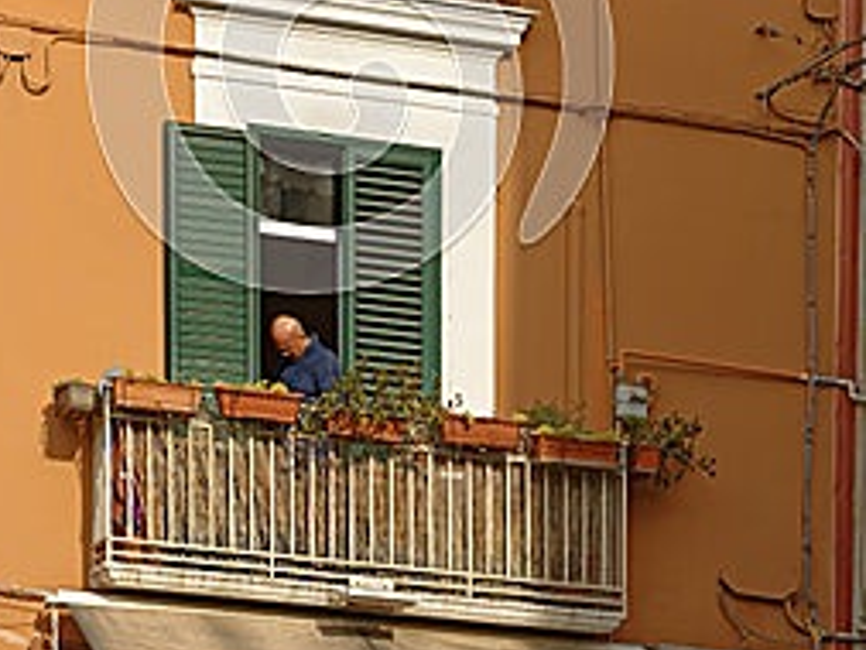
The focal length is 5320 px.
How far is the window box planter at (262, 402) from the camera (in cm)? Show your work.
Edges: (215, 403), (301, 407)
Real size ~ 38.0 cm
Size in pixels = sqrt((301 - 215)**2 + (407 - 403)**2) = 86 px
Depth = focal length * real size / size in pixels = 5320 * 38.0 / 86 = 2350.7 cm
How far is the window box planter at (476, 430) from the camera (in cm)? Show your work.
Edges: (439, 429), (523, 438)
Real size ~ 37.7 cm
Size in pixels = sqrt((523 - 439)**2 + (438 - 429)**2) = 84 px
Depth = focal length * real size / size in pixels = 5320 * 37.7 / 84 = 2387.7 cm
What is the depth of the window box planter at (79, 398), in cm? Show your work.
Edges: (52, 400), (98, 400)
Real size ~ 20.5 cm
Size in pixels = 98 - 52 = 46 px
Depth = focal length * real size / size in pixels = 5320 * 20.5 / 46 = 2370.9 cm
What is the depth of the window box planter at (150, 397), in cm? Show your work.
Edges: (111, 393), (201, 401)
Real size ~ 40.0 cm
Size in pixels = sqrt((201 - 111)**2 + (401 - 393)**2) = 90 px
Depth = focal length * real size / size in pixels = 5320 * 40.0 / 90 = 2364.4 cm
